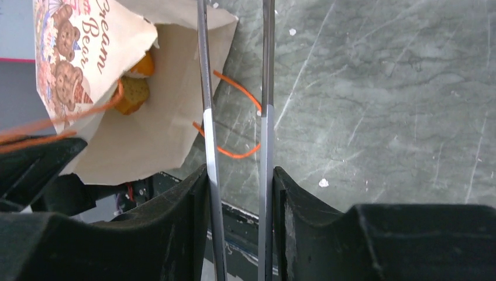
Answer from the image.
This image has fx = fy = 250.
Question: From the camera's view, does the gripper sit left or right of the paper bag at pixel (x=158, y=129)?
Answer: Right

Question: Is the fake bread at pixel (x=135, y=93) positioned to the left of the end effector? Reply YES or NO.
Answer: YES

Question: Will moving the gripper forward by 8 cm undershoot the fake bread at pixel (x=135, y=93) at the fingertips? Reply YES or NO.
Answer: YES

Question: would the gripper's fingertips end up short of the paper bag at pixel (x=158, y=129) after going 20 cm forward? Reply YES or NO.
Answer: NO

